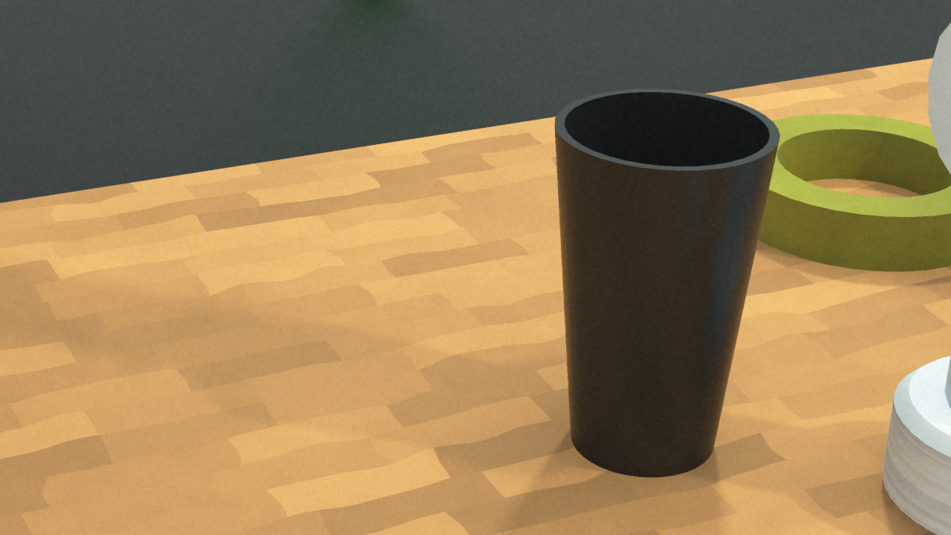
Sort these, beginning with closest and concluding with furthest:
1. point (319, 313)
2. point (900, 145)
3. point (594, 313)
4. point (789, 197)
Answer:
point (594, 313)
point (319, 313)
point (789, 197)
point (900, 145)

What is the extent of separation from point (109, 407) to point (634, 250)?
0.191 metres

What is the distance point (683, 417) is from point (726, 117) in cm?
9.5

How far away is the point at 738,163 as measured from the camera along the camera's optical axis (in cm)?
47.1

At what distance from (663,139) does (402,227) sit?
0.607 ft

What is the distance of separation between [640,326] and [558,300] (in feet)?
0.455

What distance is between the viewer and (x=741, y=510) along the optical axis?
50.7 centimetres

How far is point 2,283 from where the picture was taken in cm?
63.4

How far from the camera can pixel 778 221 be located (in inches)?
26.47

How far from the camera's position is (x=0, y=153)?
2.645m

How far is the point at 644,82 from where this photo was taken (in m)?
3.015

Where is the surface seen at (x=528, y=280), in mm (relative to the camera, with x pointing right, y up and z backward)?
(21, -5, -646)

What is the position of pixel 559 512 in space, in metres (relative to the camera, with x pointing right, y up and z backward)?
(0.026, -0.075, -0.504)

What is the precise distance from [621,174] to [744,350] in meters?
0.151

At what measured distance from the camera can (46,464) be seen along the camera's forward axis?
522 millimetres

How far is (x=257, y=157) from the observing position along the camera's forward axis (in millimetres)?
2655

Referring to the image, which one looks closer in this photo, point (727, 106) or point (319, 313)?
point (727, 106)

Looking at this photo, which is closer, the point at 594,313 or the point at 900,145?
the point at 594,313

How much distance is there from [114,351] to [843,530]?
0.260 meters

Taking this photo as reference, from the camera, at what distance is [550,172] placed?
74.5 cm

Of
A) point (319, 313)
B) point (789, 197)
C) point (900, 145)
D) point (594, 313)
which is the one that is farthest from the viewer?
point (900, 145)

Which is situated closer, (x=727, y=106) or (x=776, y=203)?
(x=727, y=106)

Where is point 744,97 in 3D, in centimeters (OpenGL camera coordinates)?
(13.7, 8.6, -83.8)
